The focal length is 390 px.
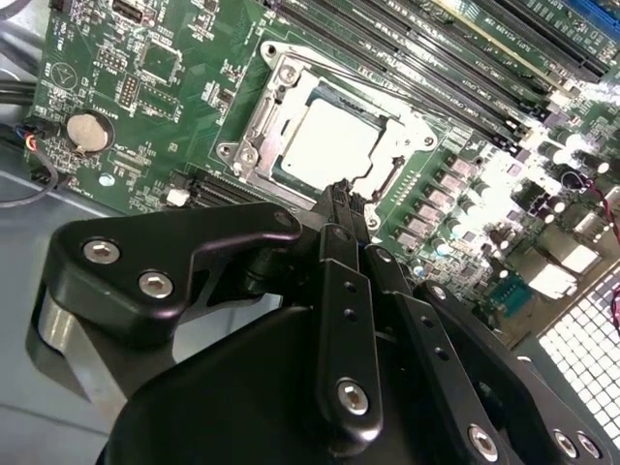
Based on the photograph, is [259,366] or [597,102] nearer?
[259,366]

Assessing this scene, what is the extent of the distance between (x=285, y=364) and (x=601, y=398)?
19.3 centimetres

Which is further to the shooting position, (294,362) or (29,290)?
(29,290)

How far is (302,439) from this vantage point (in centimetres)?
6.1

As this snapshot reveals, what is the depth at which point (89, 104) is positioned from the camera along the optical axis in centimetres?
19.4

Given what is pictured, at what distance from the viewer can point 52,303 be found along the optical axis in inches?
2.75

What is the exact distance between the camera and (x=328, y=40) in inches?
7.08

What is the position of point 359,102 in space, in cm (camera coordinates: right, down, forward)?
(2.6, -6.4, 19.4)

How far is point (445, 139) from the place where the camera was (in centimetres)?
20.7

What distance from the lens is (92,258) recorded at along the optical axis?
6.9 centimetres

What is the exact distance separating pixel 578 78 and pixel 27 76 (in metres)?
0.28

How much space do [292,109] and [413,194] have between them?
0.09 m

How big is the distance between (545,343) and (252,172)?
0.20m

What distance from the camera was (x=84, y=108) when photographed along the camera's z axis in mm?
194

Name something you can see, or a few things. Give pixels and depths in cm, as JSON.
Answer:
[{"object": "motherboard", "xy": [145, 127], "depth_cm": 20.0}]

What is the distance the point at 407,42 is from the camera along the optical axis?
0.18m

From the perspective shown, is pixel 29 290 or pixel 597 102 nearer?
pixel 29 290

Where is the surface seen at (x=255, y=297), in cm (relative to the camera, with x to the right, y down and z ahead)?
(-1.5, 2.0, 11.1)
